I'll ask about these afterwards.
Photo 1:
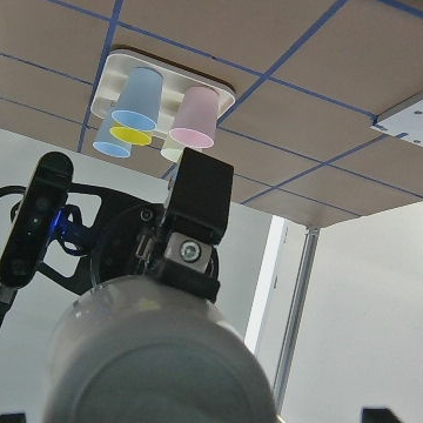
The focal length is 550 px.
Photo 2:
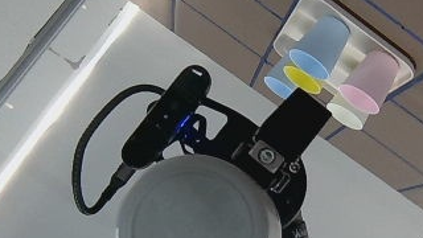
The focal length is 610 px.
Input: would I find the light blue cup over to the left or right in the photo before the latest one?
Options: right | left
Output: left
